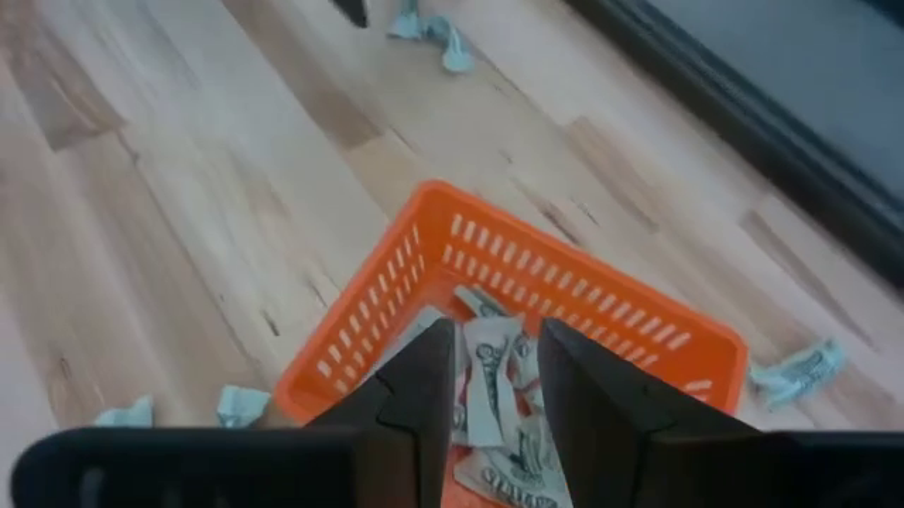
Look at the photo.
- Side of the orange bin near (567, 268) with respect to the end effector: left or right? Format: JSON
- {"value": "right"}
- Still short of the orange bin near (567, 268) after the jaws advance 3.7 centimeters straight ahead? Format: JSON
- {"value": true}
